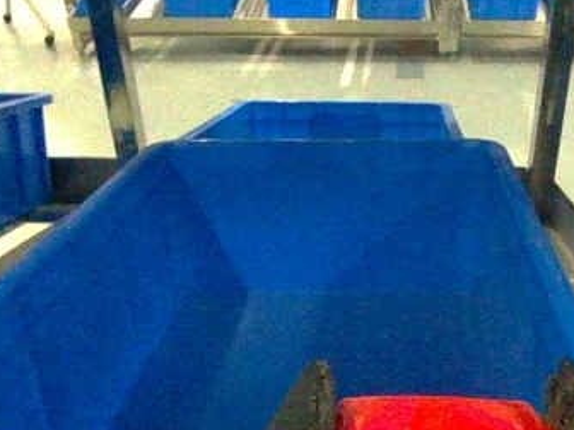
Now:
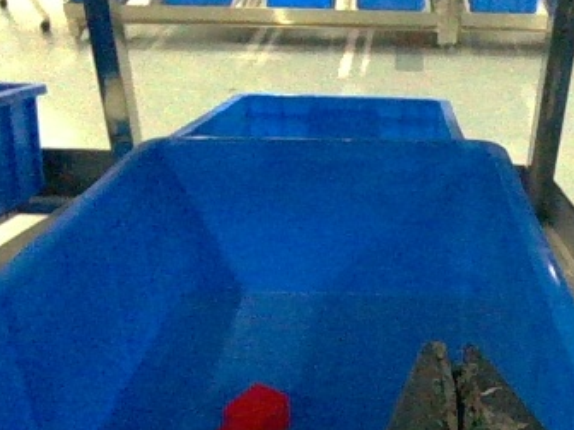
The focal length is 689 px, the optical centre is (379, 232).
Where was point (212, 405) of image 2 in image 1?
[220, 401]
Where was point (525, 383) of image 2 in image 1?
[525, 371]
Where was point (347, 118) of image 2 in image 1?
[349, 123]
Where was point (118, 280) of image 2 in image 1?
[127, 279]
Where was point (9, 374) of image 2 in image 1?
[23, 366]
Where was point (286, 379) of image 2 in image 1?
[291, 375]
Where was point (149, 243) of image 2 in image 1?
[156, 243]
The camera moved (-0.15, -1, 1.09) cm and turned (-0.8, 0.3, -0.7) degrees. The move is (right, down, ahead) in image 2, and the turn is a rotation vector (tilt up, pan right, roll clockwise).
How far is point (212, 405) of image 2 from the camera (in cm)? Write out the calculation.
Match in image 1: (220, 401)
Lens distortion: small
With the camera's turn undone = (220, 401) rotated by (0.8, -0.3, 0.7) degrees = (215, 389)
Shift in y = 389 - 405 = -16 px
Pixels from centre = 389 - 232 = 157 px
Depth = (focal length · move down - pixels from centre · move ahead) / shift = (689 · (-1) - 157 · 1.09) / (-16) = (-689 - 171.13) / (-16) = -860.13 / (-16) = 53.8 cm
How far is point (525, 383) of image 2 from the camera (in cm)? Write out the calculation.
Match in image 1: (525, 371)
Lens distortion: small
With the camera's turn undone = (525, 371) rotated by (0.8, -0.3, 0.7) degrees = (519, 363)
Shift in y = 363 - 383 = -20 px
Pixels from centre = 363 - 232 = 131 px
Depth = (focal length · move down - pixels from centre · move ahead) / shift = (689 · (-1) - 131 · 1.09) / (-20) = (-689 - 142.79) / (-20) = -831.79 / (-20) = 41.6 cm
